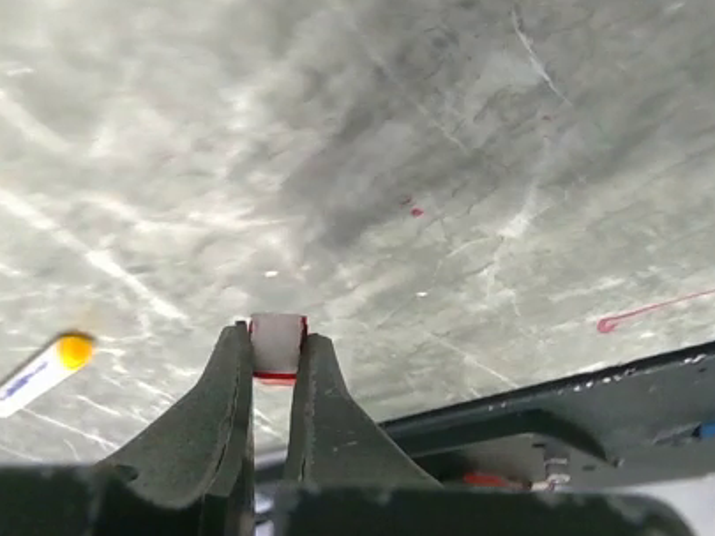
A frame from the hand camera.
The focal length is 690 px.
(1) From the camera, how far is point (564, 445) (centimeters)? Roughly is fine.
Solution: 30 cm
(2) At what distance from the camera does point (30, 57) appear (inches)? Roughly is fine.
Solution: 5 in
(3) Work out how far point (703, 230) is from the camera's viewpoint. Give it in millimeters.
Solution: 169 mm
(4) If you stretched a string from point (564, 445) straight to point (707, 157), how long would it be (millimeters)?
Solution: 185 mm
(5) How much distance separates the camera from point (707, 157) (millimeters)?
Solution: 146 mm
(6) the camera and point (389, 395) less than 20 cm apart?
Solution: no
